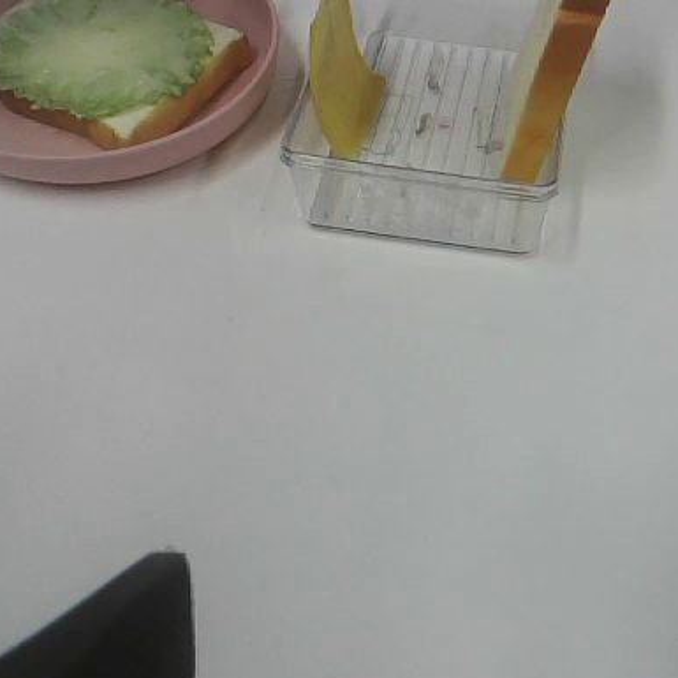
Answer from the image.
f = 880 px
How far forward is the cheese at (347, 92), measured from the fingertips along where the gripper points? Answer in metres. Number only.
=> 0.396
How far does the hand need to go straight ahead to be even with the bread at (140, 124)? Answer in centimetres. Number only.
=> 37.4
